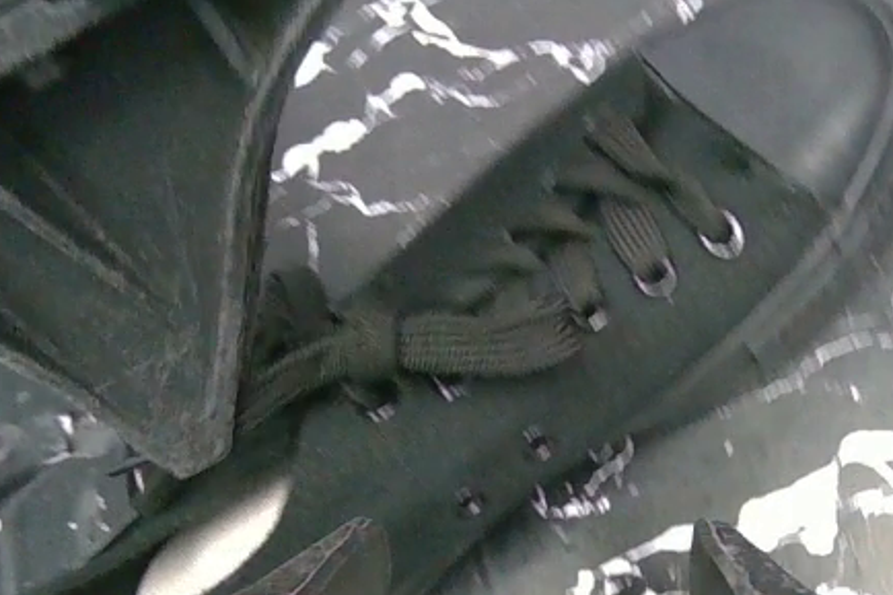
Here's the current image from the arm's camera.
- distance between the black shoe seen at (618, 281) and the knot seen at (363, 342): 5.6 centimetres
- object width the knot: 1.5 centimetres
- camera depth of the knot: 18.7 centimetres
